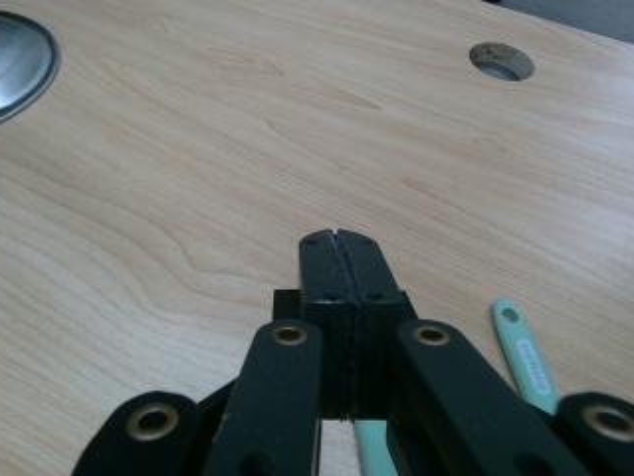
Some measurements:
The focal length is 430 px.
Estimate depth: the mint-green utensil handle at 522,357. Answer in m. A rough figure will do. The mint-green utensil handle at 522,357 sits about 0.19 m away.
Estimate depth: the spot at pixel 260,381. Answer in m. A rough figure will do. The spot at pixel 260,381 sits about 0.06 m away.
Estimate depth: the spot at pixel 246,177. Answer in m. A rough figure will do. The spot at pixel 246,177 sits about 0.24 m away.
